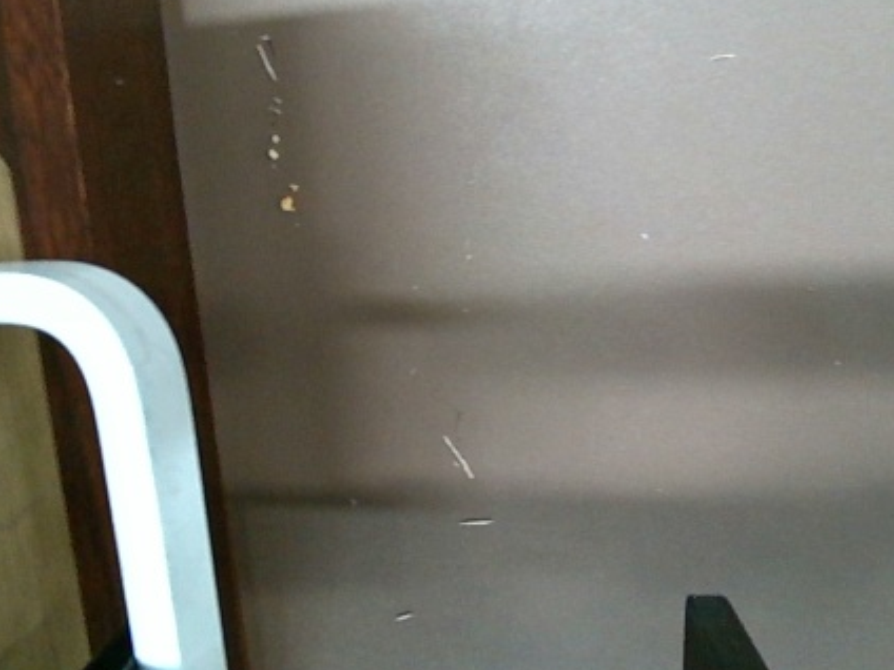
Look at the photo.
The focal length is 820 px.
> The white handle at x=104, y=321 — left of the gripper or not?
Yes.
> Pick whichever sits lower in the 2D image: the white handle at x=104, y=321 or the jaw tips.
The jaw tips.
